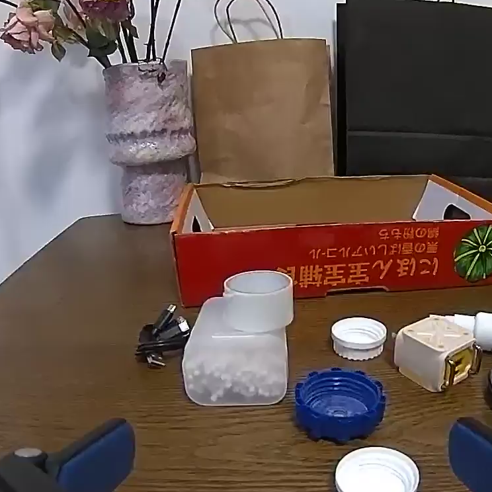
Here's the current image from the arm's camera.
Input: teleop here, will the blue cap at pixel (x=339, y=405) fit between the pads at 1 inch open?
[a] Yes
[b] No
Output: b
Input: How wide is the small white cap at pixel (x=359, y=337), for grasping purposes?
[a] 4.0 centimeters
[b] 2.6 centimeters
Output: a
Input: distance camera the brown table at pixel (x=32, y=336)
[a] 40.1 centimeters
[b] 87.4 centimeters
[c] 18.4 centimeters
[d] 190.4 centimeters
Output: a
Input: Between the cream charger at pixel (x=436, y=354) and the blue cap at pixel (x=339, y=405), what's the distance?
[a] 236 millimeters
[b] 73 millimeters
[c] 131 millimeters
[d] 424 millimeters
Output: b
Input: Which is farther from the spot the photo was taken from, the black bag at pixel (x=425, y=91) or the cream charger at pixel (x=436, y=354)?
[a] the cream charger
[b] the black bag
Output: b
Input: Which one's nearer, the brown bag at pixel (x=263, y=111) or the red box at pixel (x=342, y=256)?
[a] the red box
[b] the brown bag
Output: a
